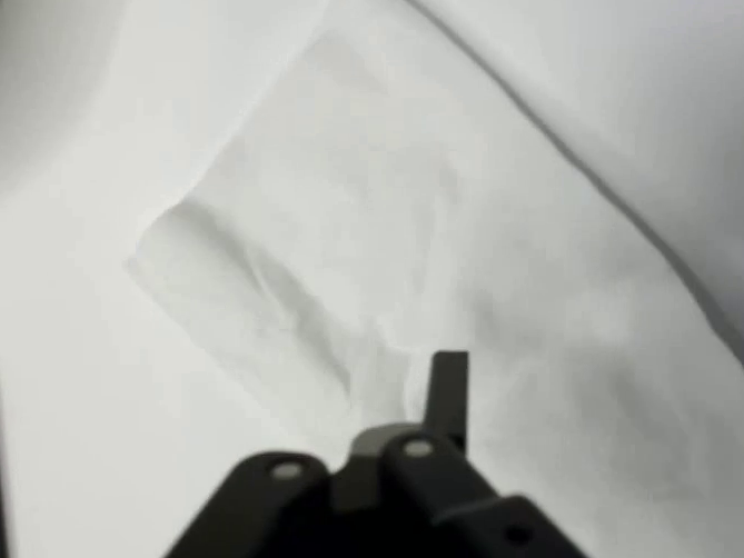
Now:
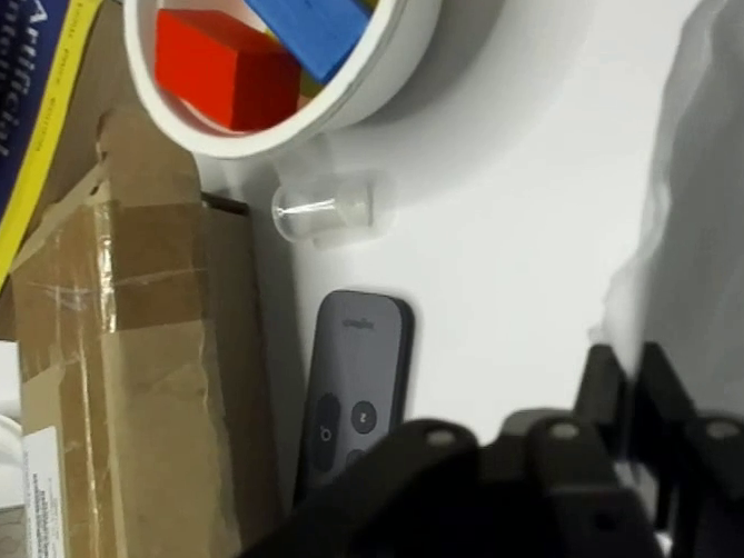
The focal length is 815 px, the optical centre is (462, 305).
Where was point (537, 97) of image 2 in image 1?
[78, 85]
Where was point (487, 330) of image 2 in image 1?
[80, 381]
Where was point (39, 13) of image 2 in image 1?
out of view
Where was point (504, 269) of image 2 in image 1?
[84, 305]
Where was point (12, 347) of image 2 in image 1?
out of view
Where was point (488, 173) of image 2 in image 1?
[38, 187]
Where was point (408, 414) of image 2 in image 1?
[6, 488]
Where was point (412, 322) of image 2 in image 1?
out of view
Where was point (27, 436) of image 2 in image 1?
out of view
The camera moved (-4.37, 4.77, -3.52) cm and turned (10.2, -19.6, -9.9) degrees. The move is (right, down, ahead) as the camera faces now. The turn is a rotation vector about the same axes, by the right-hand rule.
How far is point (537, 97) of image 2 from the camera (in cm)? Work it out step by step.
In image 1: (78, 85)
Lens distortion: small
With the camera's turn undone = (78, 85) rotated by (-10.2, 19.6, 9.9) degrees = (414, 215)
Parallax in x = 414 - 537 = -123 px
Pixels from centre = 414 - 462 = -48 px
Depth = (focal length · move right - pixels from centre · move ahead) / parallax = (815 · (-4.37) - (-48) · (-3.52)) / (-123) = (-3561.55 - 168.96) / (-123) = -3730.51 / (-123) = 30.3 cm
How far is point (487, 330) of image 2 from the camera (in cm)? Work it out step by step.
In image 1: (80, 381)
Lens distortion: small
With the camera's turn undone = (80, 381) rotated by (-10.2, 19.6, 9.9) degrees = (359, 478)
Parallax in y = 478 - 330 = 148 px
Pixels from centre = 478 - 305 = 173 px
Depth = (focal length · move down - pixels from centre · move ahead) / parallax = (815 · 4.77 - 173 · (-3.52)) / 148 = (3887.55 - (-608.96)) / 148 = 4496.51 / 148 = 30.4 cm
